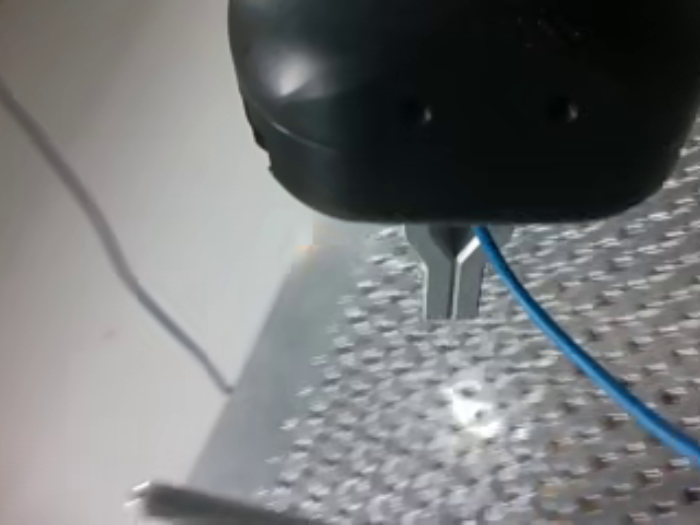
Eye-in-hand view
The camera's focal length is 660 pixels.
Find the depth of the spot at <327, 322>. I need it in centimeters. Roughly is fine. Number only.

40

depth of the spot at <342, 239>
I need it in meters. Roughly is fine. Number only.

0.42

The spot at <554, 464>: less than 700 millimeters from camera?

yes

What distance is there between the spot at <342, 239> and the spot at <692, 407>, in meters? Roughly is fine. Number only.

0.22

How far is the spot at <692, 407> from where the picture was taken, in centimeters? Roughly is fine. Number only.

29

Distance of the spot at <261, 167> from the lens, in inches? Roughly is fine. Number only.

19

